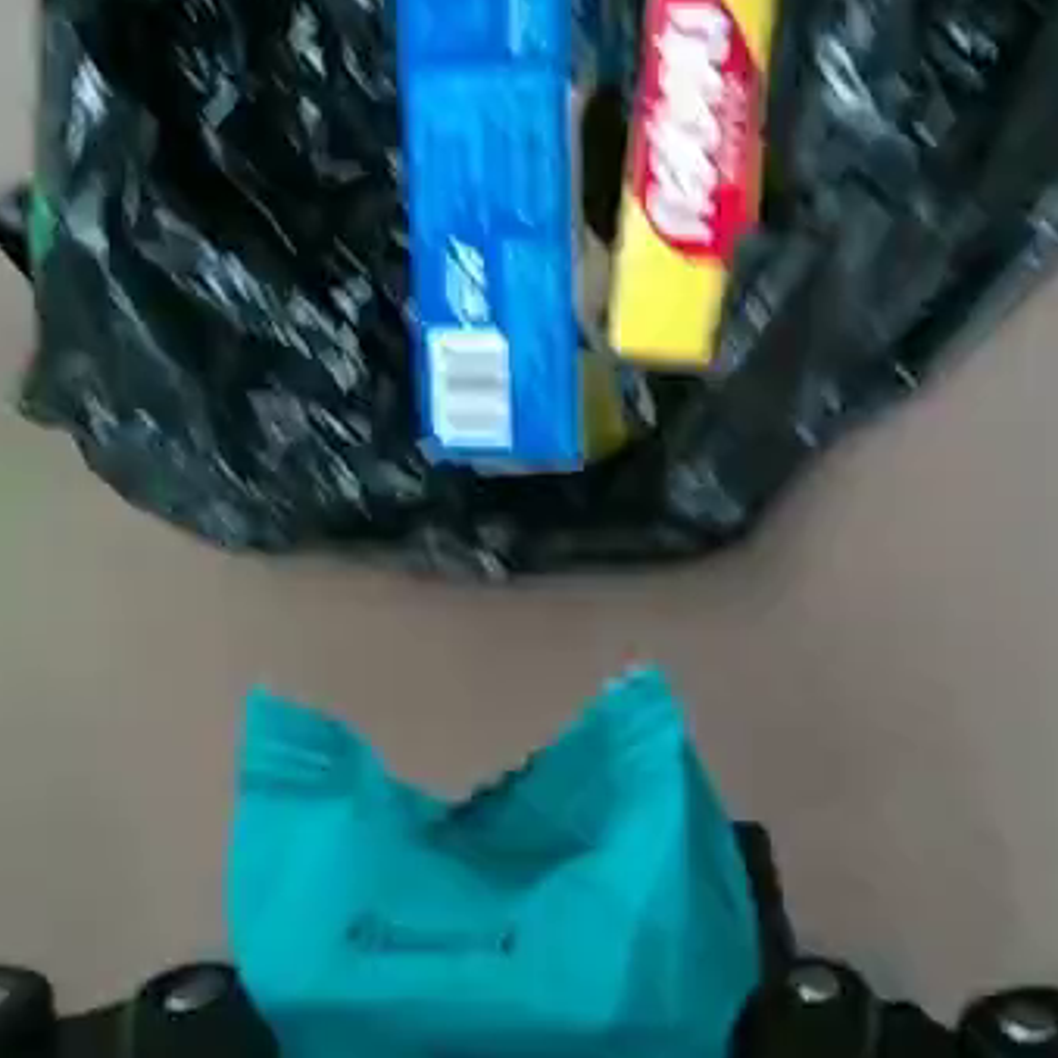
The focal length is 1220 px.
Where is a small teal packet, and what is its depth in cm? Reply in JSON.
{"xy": [504, 978], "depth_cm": 9.9}
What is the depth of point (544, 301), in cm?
35.8
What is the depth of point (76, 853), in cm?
56.0
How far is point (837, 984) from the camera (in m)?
0.108
